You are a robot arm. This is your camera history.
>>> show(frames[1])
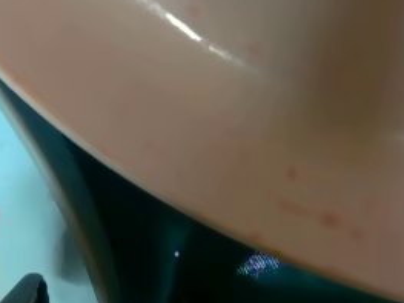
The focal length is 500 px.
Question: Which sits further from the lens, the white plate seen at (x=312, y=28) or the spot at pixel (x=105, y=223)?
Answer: the spot at pixel (x=105, y=223)

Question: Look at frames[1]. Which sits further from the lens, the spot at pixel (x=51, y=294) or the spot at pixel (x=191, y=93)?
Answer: the spot at pixel (x=51, y=294)

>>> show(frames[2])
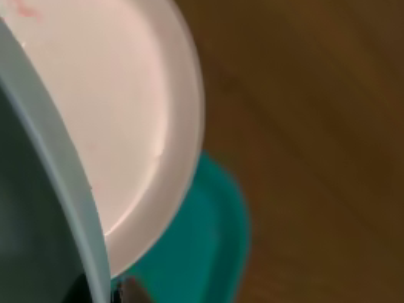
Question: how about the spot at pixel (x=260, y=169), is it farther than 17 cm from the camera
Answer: yes

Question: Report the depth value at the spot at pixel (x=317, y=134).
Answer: 48.8 cm

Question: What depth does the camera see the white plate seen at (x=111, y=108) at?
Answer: 27.5 cm

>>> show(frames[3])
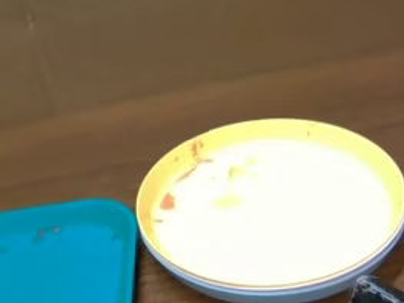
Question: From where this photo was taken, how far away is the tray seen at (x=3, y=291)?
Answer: 35.5 cm

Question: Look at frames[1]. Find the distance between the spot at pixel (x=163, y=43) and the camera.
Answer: 7.2 cm

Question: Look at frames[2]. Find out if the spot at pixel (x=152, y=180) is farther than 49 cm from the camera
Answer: no

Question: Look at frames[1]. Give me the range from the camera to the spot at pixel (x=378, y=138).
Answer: 7.3 cm

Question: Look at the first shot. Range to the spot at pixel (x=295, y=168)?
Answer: 7.1 cm

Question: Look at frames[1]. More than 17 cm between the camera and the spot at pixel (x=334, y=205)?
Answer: no

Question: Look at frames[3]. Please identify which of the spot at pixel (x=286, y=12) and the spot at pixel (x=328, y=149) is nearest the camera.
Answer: the spot at pixel (x=328, y=149)

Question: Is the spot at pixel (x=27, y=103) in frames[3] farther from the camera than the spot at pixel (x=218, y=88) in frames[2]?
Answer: yes

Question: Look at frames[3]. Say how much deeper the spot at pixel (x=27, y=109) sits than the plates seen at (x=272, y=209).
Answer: 23.6 cm

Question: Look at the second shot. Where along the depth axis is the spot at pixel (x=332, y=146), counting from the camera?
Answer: 50.9 cm

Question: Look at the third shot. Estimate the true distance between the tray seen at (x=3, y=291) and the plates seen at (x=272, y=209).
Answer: 20.8 cm

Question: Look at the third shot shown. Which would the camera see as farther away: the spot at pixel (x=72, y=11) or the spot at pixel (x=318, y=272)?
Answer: the spot at pixel (x=72, y=11)

